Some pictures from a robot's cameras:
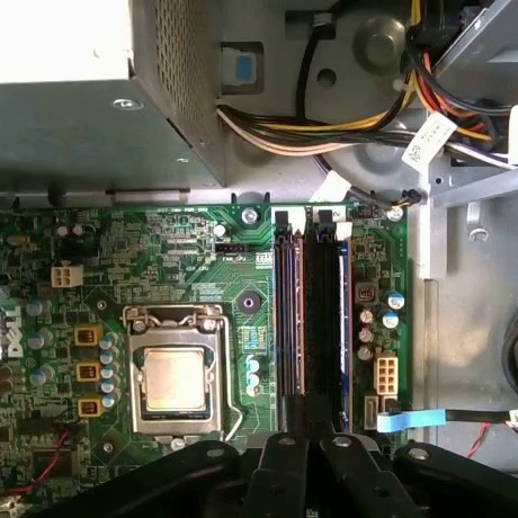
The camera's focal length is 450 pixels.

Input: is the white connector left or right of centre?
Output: left
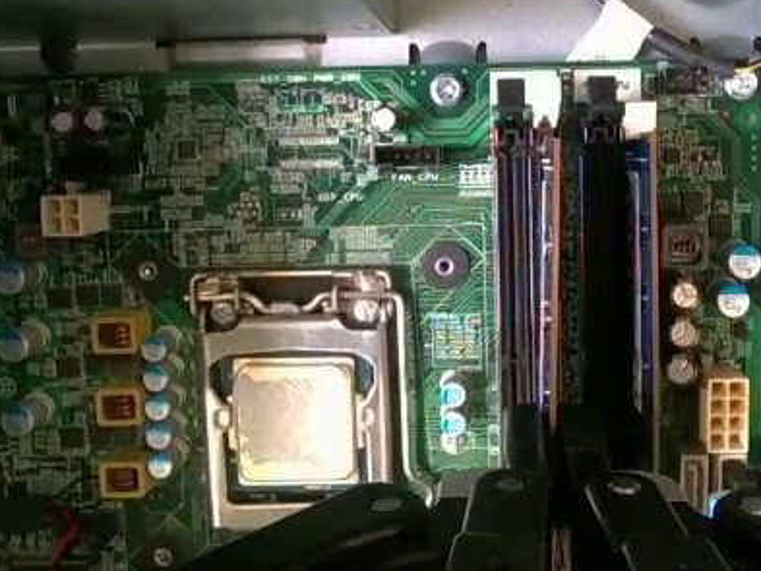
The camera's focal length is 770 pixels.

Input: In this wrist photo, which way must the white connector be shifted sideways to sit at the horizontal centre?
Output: right
